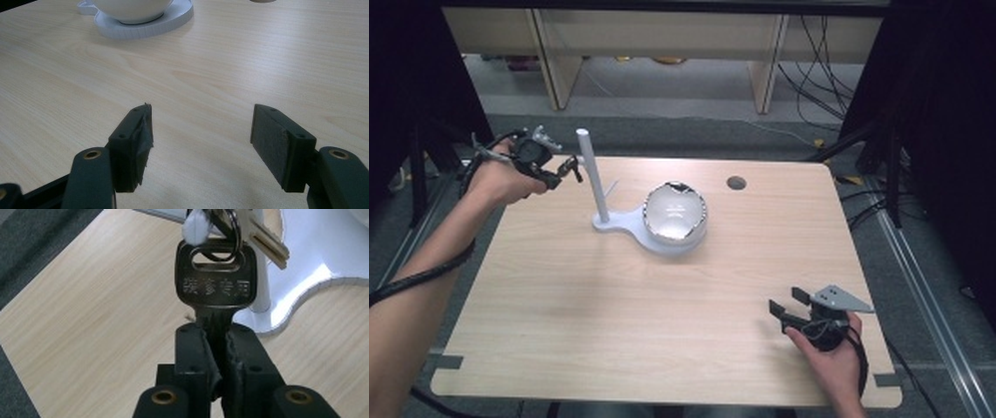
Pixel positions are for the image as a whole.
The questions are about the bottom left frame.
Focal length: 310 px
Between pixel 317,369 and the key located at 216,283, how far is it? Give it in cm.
19.6 centimetres.
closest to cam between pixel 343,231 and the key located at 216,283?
The key located at 216,283.
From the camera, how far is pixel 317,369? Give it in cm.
26.1 centimetres.
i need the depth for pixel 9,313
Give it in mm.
376 millimetres.
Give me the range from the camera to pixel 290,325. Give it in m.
0.278 metres.
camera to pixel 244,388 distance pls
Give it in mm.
77 millimetres.
